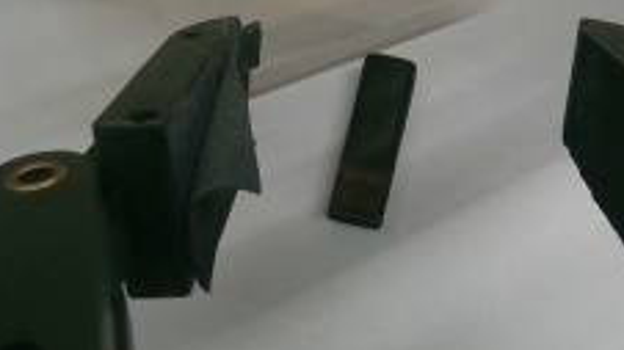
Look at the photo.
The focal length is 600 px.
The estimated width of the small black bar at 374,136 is 1.7 cm.
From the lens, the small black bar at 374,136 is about 18.5 cm away.
